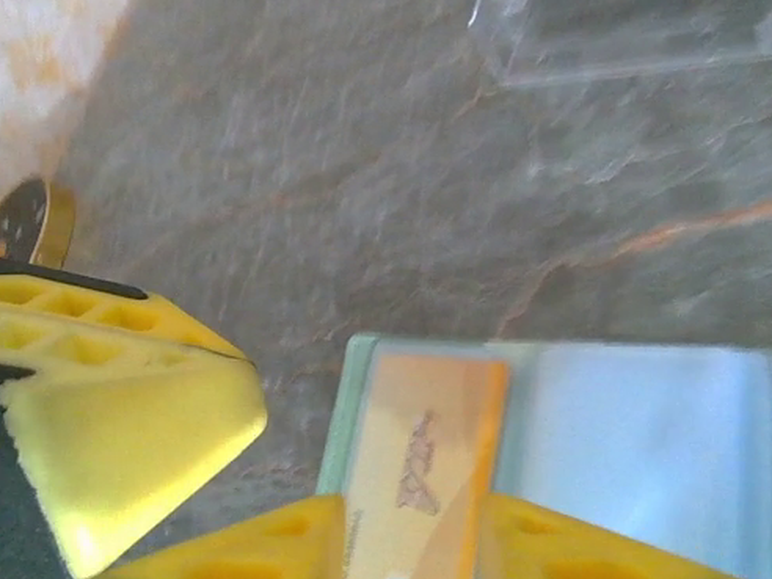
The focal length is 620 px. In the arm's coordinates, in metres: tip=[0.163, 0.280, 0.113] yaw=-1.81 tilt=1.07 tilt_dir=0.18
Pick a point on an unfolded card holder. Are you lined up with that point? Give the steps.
Unfolded card holder: pixel (642, 440)
Where the gripper would land if lowered straight down: (633, 559)
Error right in the picture ≈ 0.009 m
Error up in the picture ≈ 0.029 m
Picture right, in the arm's axes = (cos(yaw), sin(yaw)) = (cos(-1.81), sin(-1.81)) = (-0.237, -0.972)
Picture up, in the arm's axes = (-sin(yaw), cos(yaw)) = (0.972, -0.237)
Move = error right × picture right + error up × picture up = 0.009 × (-0.237, -0.972) + 0.029 × (0.972, -0.237) = (0.026, -0.016) m
Goal = tip + move = (0.163, 0.280) + (0.026, -0.016) = (0.189, 0.264) m
Distance to move = √(0.026² + (-0.016)²) = 0.031 m
Lined up (within 0.02 m)? 0.031 ≥ 0.02, so no
